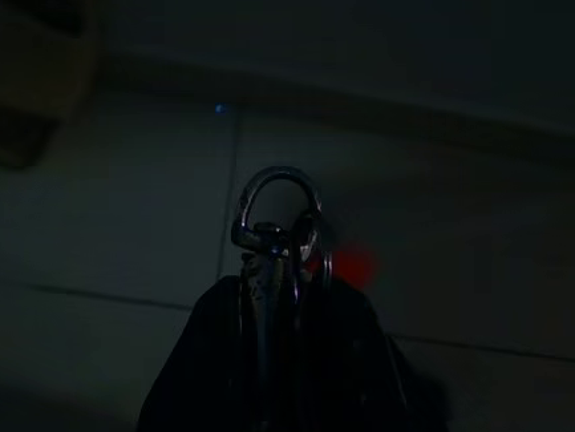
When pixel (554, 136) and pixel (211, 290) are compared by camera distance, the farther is pixel (554, 136).
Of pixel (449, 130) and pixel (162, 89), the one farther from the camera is pixel (449, 130).
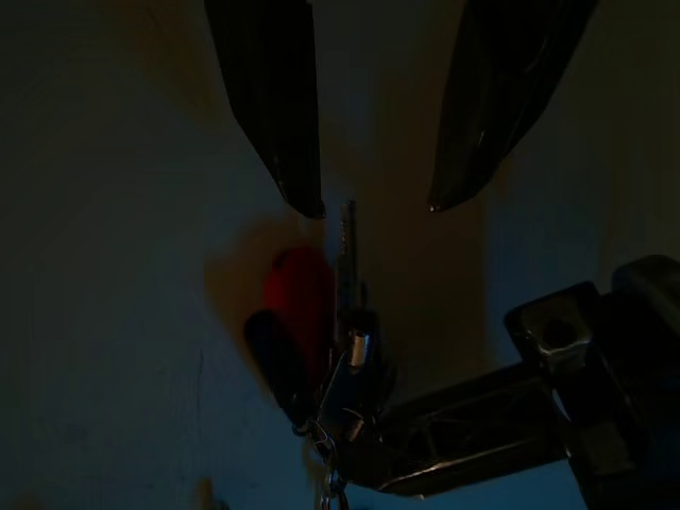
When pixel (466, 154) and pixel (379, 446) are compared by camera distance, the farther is pixel (379, 446).
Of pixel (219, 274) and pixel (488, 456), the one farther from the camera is pixel (219, 274).
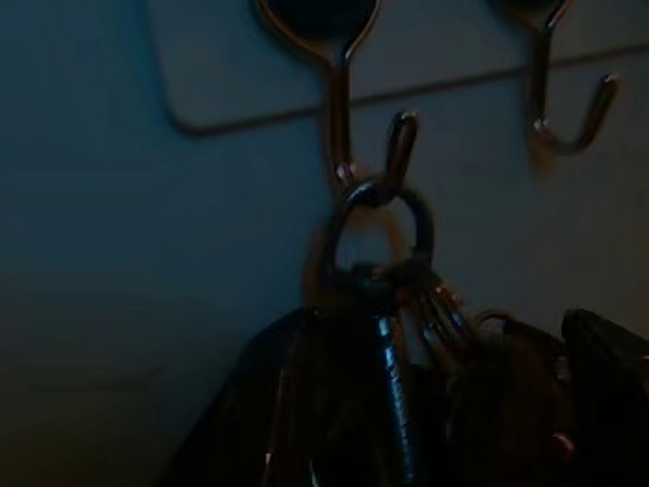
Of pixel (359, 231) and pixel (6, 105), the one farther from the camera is pixel (359, 231).
